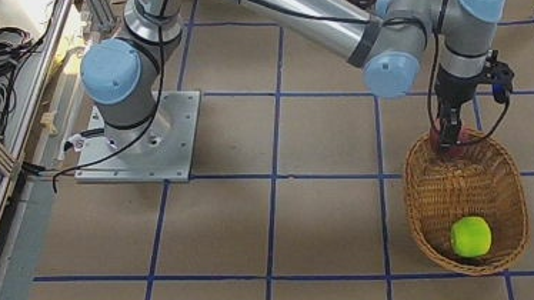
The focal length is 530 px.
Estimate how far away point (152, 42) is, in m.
1.076
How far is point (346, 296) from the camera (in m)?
1.046
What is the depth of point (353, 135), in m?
1.241
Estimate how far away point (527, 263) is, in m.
1.075
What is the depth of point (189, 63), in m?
1.352
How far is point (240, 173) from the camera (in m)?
1.188
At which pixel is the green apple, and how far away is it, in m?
(471, 236), 1.005 m
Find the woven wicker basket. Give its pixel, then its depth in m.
(467, 210), 1.118 m
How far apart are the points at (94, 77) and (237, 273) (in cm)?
47.3
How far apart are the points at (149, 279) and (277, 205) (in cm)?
30.5
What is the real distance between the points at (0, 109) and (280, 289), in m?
1.680
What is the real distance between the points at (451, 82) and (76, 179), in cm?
83.6
